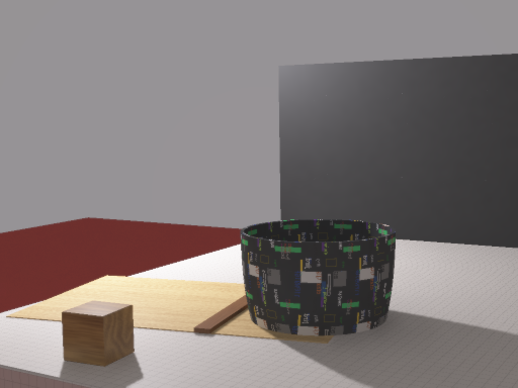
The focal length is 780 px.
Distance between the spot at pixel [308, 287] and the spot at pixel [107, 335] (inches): 7.9
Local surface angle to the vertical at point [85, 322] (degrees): 0
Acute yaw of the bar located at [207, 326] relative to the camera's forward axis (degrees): 20
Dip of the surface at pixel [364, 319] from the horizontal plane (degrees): 79
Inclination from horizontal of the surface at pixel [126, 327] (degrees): 90
